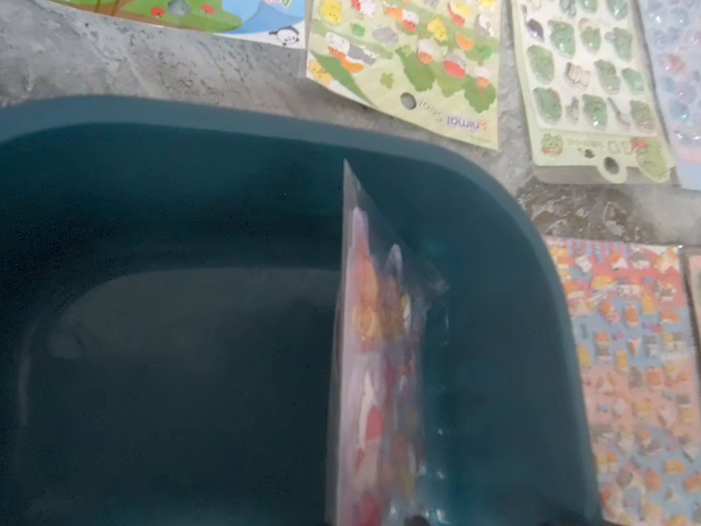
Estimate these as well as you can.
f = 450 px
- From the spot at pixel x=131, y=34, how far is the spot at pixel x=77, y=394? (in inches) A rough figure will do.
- 5 in
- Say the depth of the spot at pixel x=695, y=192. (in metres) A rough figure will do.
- 0.25 m
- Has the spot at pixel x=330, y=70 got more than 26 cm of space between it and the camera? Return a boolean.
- false
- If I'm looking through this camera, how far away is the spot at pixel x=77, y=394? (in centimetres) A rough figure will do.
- 14 cm
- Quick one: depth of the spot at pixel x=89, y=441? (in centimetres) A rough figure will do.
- 14 cm
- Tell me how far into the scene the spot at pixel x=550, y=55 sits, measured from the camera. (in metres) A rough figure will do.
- 0.23 m
